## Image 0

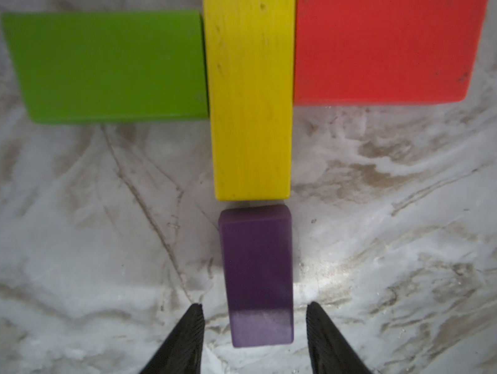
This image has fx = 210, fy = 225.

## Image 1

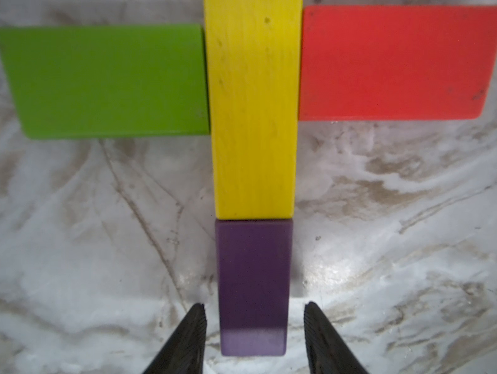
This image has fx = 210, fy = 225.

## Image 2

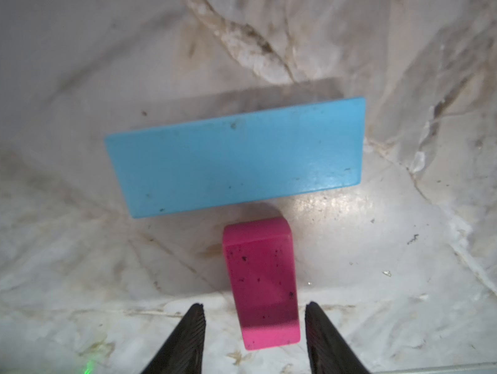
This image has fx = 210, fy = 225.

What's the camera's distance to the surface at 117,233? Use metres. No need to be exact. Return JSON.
{"result_m": 0.10}
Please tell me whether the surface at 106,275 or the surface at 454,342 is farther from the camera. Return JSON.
{"result": "surface at 454,342"}
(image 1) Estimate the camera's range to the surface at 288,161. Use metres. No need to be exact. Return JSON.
{"result_m": 0.07}
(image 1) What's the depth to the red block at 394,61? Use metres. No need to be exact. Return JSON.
{"result_m": 0.06}
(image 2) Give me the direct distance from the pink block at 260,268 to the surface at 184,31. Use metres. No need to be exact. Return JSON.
{"result_m": 0.09}
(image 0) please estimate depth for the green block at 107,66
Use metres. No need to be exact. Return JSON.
{"result_m": 0.07}
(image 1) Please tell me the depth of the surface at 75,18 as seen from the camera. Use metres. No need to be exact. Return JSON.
{"result_m": 0.08}
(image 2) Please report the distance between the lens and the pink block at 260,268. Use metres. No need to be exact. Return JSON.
{"result_m": 0.09}
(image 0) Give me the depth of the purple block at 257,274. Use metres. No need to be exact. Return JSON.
{"result_m": 0.09}
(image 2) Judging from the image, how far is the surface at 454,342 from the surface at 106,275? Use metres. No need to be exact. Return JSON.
{"result_m": 0.21}
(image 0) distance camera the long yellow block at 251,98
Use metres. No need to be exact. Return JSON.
{"result_m": 0.07}
